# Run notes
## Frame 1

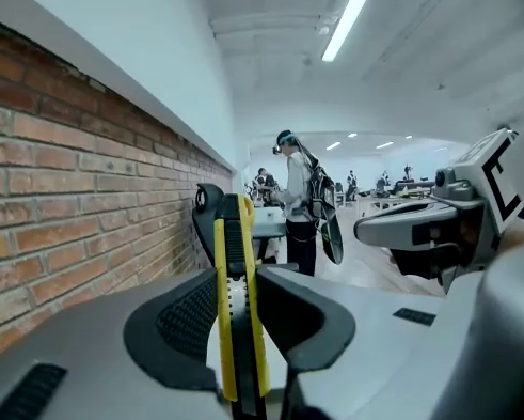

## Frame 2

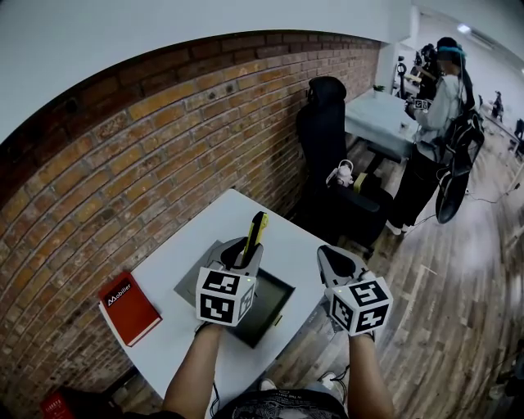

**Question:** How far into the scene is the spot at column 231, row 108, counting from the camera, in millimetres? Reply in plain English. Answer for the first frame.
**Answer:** Around 2172mm.

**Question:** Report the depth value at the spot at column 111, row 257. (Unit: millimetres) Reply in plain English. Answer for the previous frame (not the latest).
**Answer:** Around 351mm.

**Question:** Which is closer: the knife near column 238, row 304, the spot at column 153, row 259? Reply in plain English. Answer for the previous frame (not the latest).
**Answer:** Going with the knife near column 238, row 304.

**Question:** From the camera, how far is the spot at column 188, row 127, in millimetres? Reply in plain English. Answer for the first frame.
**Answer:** Close to 661mm.

